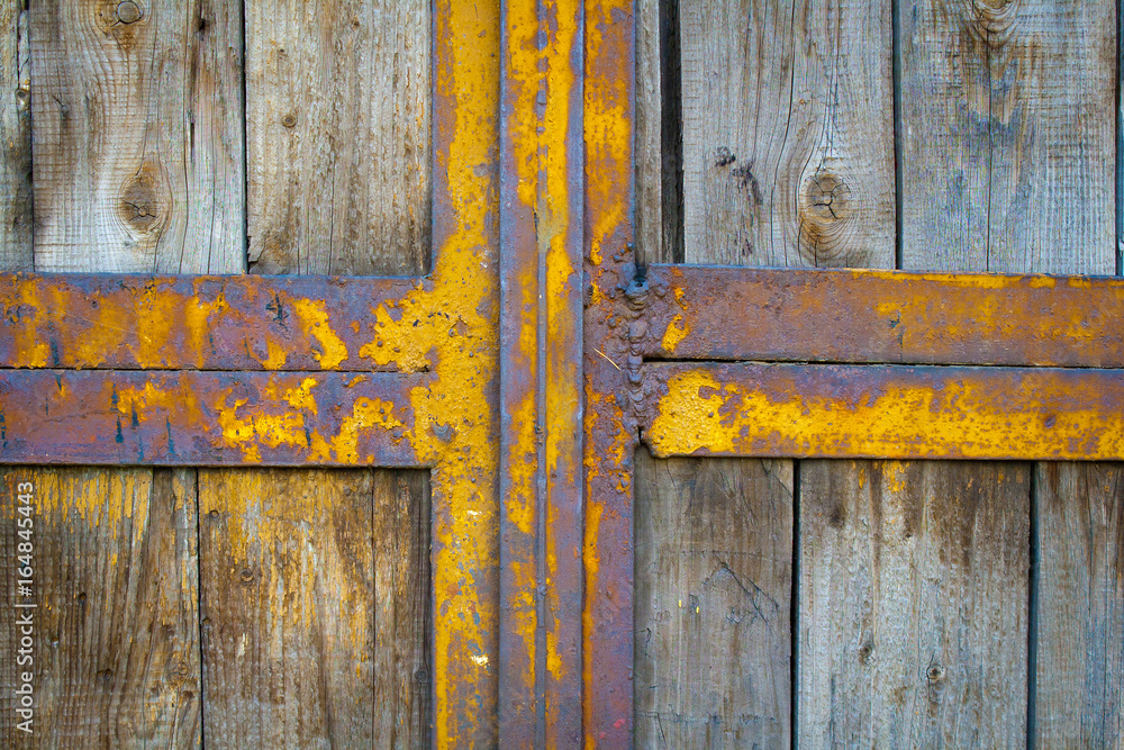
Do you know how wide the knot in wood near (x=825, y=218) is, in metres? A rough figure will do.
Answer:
0.03 metres
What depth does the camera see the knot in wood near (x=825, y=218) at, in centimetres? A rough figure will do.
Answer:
43 centimetres
